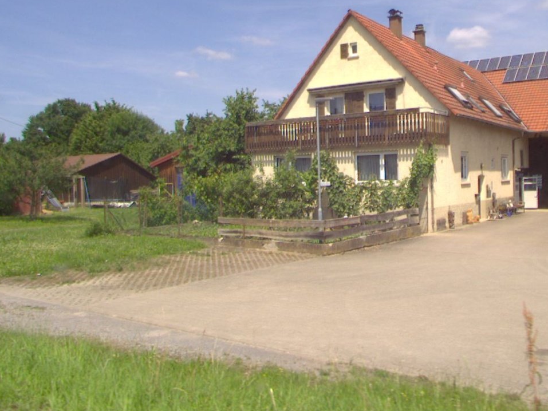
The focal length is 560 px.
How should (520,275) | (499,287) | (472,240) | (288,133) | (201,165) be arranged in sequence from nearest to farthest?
1. (499,287)
2. (520,275)
3. (472,240)
4. (288,133)
5. (201,165)

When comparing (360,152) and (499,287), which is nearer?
(499,287)

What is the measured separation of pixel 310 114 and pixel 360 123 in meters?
4.72

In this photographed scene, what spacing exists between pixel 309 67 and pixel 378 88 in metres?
3.64

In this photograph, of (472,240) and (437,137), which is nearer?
(472,240)

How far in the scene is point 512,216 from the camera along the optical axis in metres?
28.4

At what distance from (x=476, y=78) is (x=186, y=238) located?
24.2 metres

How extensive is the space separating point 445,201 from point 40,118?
65.9 meters

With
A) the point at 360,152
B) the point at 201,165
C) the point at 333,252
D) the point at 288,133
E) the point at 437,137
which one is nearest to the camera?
the point at 333,252

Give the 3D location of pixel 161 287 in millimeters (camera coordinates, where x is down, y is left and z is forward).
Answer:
(1505, 2110, 11192)

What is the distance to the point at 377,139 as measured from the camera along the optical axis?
2212 cm

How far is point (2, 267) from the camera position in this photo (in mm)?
13527

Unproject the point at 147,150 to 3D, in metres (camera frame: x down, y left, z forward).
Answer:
(-5.89, 13.85, 64.67)

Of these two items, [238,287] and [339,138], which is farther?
[339,138]

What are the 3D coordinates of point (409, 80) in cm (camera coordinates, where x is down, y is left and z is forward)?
(-515, -580, 2339)

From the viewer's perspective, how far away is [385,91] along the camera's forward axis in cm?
2419

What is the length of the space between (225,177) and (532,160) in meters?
19.7

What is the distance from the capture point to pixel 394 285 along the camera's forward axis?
35.5 ft

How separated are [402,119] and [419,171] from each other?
4238mm

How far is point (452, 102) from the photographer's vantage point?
23.0 metres

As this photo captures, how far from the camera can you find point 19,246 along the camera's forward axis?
17068 mm

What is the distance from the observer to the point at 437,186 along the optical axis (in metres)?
21.7

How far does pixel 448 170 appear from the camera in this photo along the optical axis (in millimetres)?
22563
